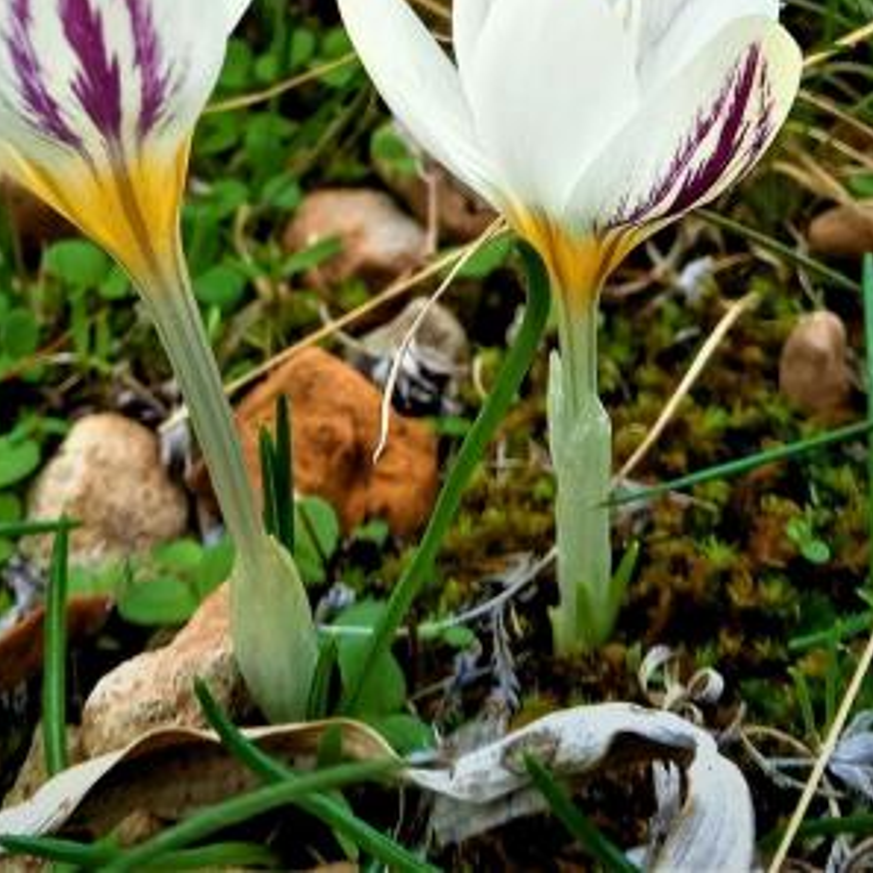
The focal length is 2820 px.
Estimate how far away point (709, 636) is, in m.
0.242
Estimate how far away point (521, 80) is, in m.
0.204
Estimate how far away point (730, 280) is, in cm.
29.2
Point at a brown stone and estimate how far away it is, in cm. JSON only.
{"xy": [342, 442], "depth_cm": 26.0}
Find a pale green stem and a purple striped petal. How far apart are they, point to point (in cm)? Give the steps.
Pale green stem: at (245, 521), depth ≈ 21.2 cm
Purple striped petal: at (77, 13), depth ≈ 19.3 cm
Difference in the image plane ≈ 3.9 cm
Depth difference = 21.2 − 19.3 = 1.9 cm
Distance = √(difference in the image plane² + depth difference²) = √(3.9² + 1.9²) = 4.3 cm
